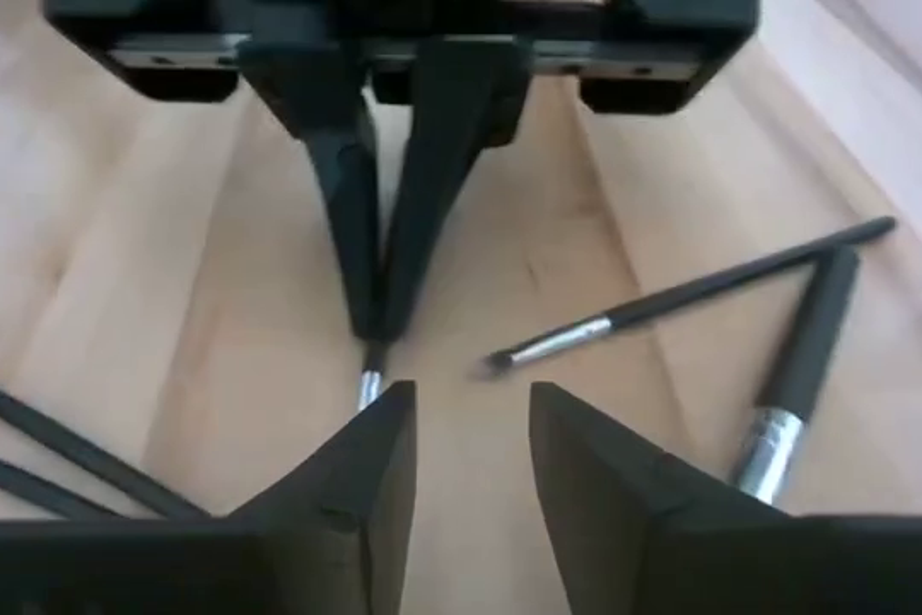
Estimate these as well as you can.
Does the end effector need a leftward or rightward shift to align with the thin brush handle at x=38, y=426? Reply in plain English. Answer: Relative to the gripper, the thin brush handle at x=38, y=426 is on the left.
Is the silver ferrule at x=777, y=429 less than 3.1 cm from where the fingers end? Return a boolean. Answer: false
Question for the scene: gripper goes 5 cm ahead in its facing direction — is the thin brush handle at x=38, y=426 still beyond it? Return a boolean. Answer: false
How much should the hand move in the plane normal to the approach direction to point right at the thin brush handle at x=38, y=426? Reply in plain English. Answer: To center the thin brush handle at x=38, y=426 on the tool axis, the gripper moves 11.3 cm to the left and 2.4 cm down.
